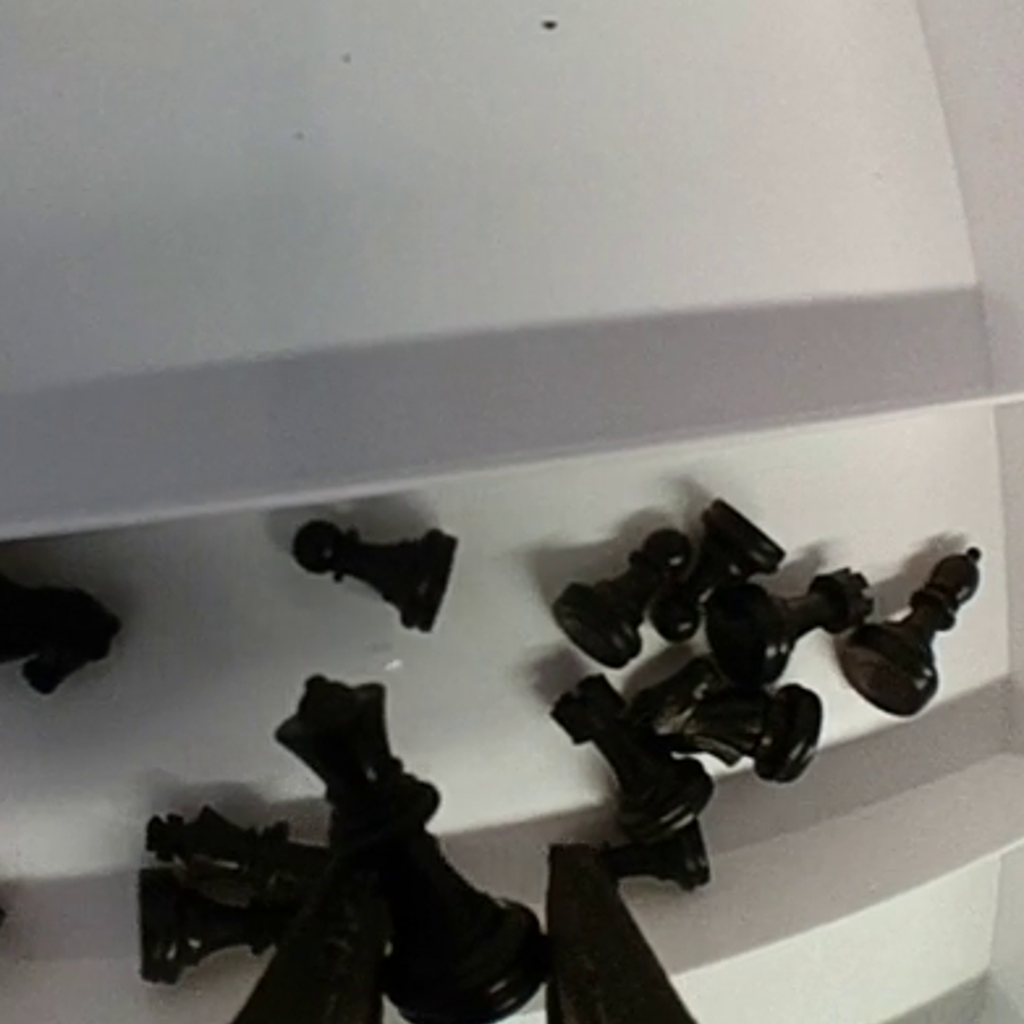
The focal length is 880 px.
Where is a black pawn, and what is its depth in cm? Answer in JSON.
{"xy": [409, 572], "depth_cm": 12.8}
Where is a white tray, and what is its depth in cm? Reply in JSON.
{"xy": [535, 163], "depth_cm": 14.4}
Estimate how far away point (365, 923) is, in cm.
7.6
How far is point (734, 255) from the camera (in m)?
0.150
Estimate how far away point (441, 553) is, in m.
0.130
